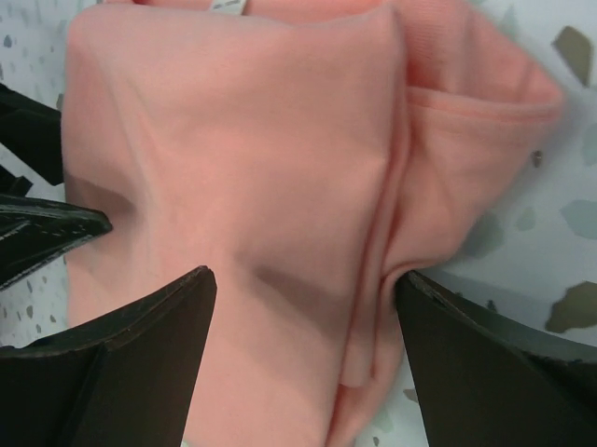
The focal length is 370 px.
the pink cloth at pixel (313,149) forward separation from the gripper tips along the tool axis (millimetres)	26
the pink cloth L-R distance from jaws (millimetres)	4 to the right
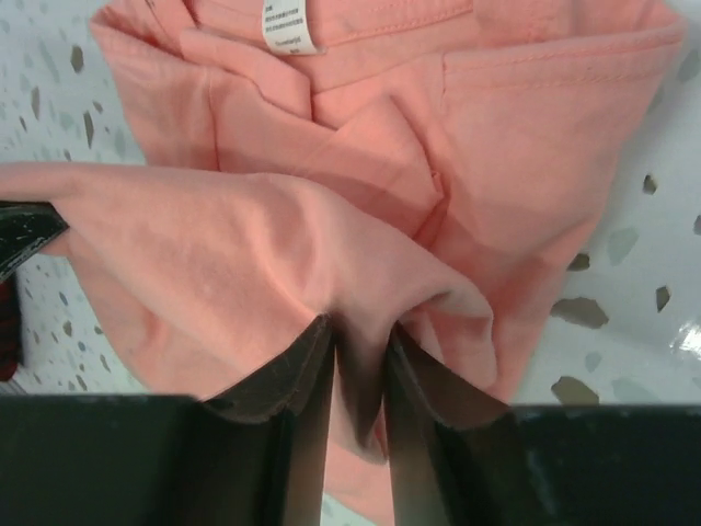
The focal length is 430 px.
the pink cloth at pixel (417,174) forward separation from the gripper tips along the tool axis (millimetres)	54
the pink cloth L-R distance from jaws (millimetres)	24 to the right
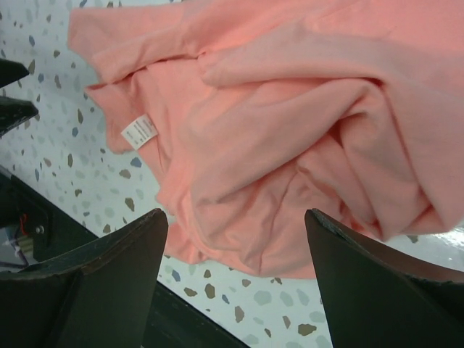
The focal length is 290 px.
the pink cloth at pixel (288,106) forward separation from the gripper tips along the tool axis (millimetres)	54
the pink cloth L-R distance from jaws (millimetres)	30 to the right
